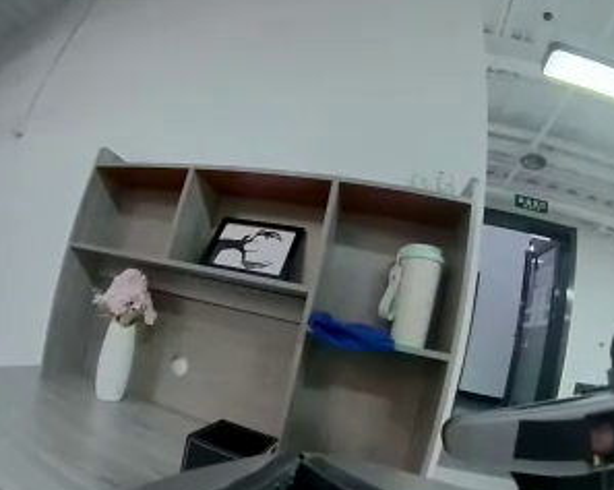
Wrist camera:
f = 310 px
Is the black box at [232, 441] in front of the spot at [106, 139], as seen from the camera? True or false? true
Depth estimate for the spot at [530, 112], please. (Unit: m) 2.083
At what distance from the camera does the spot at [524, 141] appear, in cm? 226.9
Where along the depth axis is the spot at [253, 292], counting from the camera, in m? 0.664
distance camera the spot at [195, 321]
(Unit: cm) 68.1
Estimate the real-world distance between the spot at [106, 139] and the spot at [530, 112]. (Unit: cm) 269.9
